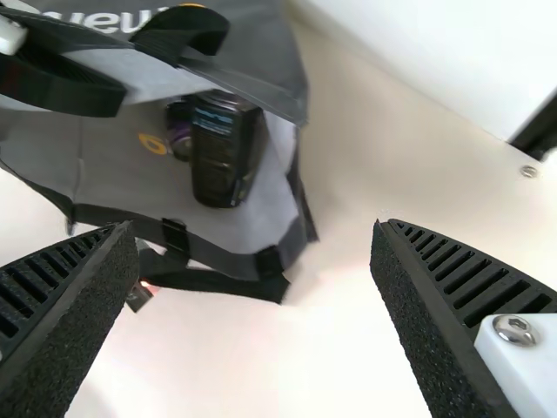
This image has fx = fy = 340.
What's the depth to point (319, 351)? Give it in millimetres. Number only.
346
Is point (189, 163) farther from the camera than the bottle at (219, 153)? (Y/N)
Y.
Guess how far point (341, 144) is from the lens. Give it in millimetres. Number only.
424
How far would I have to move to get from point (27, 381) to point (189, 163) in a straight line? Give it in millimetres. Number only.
343
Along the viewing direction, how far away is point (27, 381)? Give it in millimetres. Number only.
61
